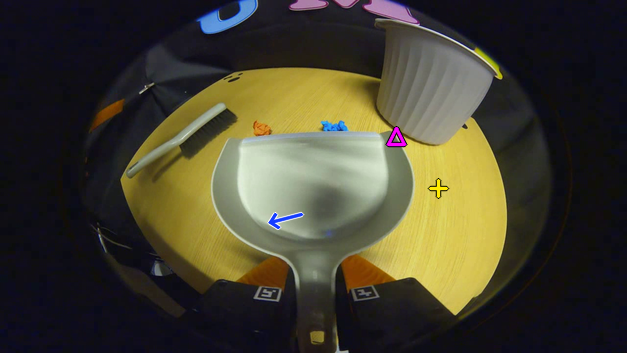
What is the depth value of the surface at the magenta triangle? 6.1 inches
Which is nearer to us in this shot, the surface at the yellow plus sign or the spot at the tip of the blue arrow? the spot at the tip of the blue arrow
